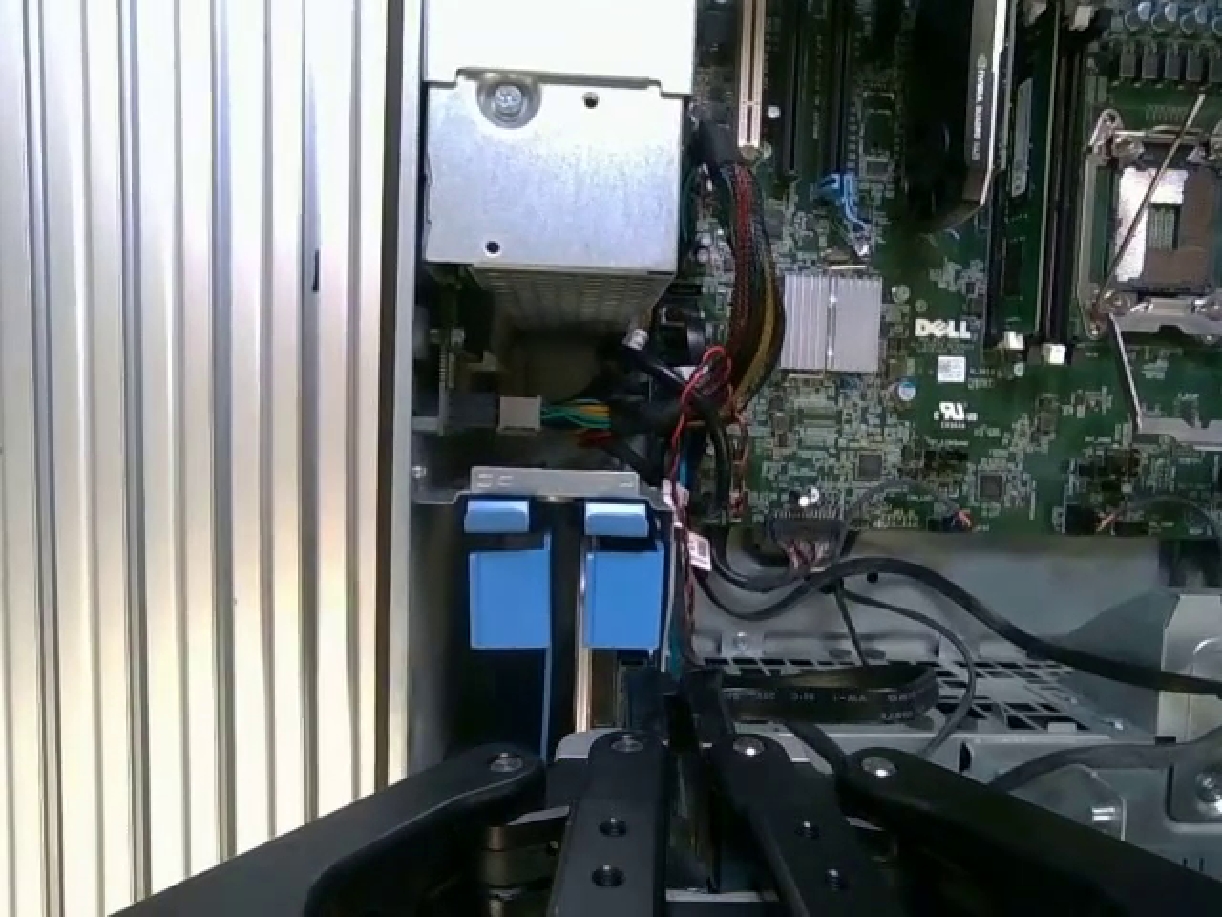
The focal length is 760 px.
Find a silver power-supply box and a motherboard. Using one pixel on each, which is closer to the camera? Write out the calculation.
Silver power-supply box: at (558, 96), depth ≈ 18.4 cm
Motherboard: at (1041, 381), depth ≈ 34.8 cm
Depths: 18.4 < 34.8
Closer: silver power-supply box
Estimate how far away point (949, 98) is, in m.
0.283
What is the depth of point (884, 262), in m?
0.337
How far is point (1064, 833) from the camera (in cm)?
8.4
